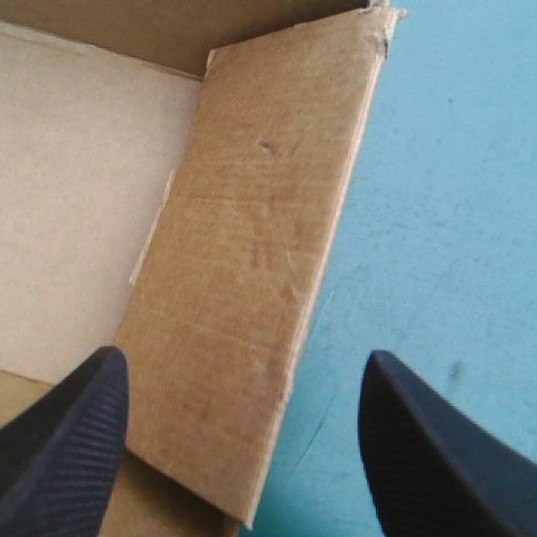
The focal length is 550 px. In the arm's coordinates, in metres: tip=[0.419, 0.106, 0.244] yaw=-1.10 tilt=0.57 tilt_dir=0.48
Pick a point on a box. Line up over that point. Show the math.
Box: pixel (86, 196)
Spot straight below the gripper: (242, 380)
Offset right in the image: about -0.083 m
Offset up in the image: about 0.087 m
Image right, in the arm's axes = (cos(yaw), sin(yaw)) = (cos(-1.10), sin(-1.10)) = (0.454, -0.891)
Image up, in the arm's axes = (-sin(yaw), cos(yaw)) = (0.891, 0.454)
Move = offset right * image right + offset up * image up = -0.083 * (0.454, -0.891) + 0.087 * (0.891, 0.454) = (0.040, 0.113) m
Goal = tip + move = (0.419, 0.106) + (0.040, 0.113) = (0.459, 0.219) m
Length of the move = sqrt(0.040^2 + 0.113^2) = 0.120 m
Already lined up (within 0.02 m)? 0.120 >= 0.02, so no
